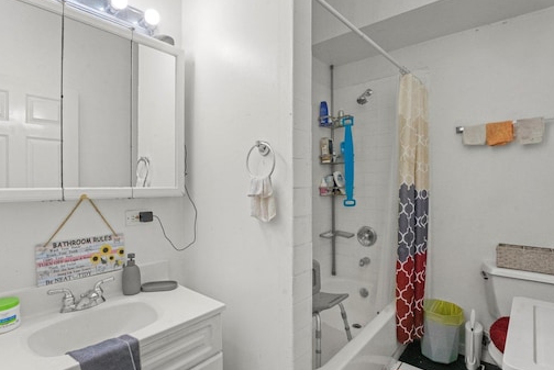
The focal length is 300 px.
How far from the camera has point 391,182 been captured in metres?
2.34

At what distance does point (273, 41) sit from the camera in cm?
124

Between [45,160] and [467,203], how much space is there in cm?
246

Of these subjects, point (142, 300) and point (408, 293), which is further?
point (408, 293)

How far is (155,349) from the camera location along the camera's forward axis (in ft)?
3.37

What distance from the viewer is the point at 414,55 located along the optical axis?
2373 mm

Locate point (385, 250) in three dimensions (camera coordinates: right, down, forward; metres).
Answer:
(0.84, 0.51, 2.36)

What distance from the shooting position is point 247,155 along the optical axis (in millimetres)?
1334

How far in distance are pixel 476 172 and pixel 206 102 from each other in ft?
6.16

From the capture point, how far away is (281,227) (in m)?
1.22

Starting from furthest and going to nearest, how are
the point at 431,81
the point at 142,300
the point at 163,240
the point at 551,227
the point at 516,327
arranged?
the point at 431,81 → the point at 551,227 → the point at 163,240 → the point at 142,300 → the point at 516,327

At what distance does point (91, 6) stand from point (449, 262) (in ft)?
8.68

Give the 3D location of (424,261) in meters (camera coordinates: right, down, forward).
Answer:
(1.06, 0.55, 2.17)

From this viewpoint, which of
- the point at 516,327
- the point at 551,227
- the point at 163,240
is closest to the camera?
the point at 516,327

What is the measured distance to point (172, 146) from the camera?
1528 millimetres

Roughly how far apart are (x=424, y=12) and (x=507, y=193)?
1306mm

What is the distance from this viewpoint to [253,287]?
1.33 meters

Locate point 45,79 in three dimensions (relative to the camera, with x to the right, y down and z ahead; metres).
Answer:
(-0.90, -0.41, 1.18)

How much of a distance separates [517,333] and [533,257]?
102cm

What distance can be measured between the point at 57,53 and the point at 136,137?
43cm

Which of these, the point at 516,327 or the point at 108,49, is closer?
the point at 516,327

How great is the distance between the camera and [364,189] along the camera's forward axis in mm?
2574

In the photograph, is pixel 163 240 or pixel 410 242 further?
pixel 410 242
